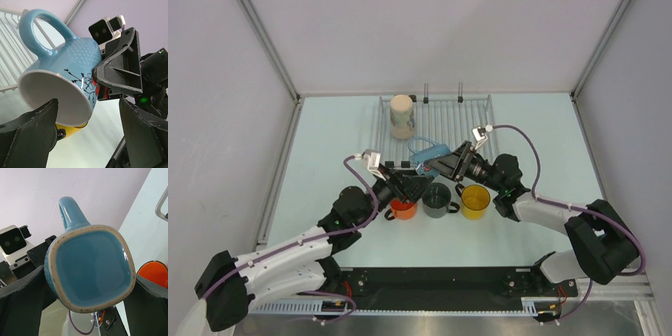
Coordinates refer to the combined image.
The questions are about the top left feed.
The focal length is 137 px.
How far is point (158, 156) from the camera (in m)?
0.07
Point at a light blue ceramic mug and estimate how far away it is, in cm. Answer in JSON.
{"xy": [71, 66], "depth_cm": 12.2}
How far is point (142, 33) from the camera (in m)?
0.68
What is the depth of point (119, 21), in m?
0.25
